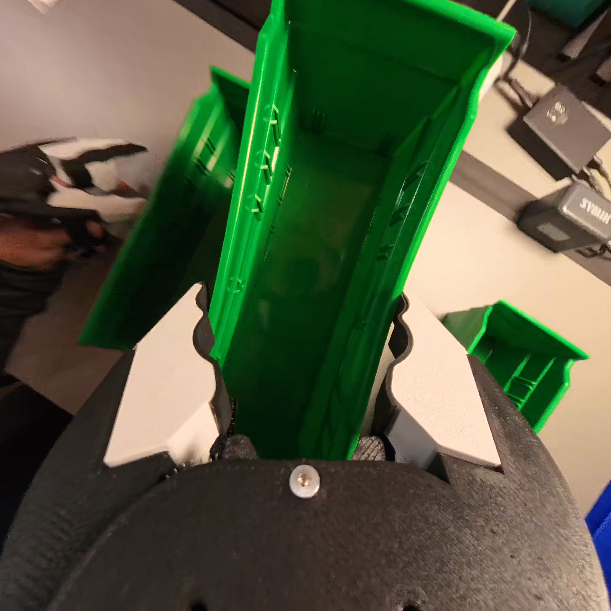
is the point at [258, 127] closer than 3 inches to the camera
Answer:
No
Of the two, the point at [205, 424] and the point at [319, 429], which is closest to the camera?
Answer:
Of the point at [205, 424] and the point at [319, 429], the one in front from the camera's view is the point at [205, 424].
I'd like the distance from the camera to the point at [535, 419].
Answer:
The distance from the camera to the point at [535, 419] is 10.3 inches.
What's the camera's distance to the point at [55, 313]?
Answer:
The point at [55, 313] is at a depth of 14.3 inches.
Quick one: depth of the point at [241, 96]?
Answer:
The point at [241, 96] lies at roughly 9.8 inches from the camera.
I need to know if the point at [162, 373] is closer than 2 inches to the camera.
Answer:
No
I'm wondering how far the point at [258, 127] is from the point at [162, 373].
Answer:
The 3D distance between the point at [162, 373] and the point at [258, 127] comes to 5.0 inches.
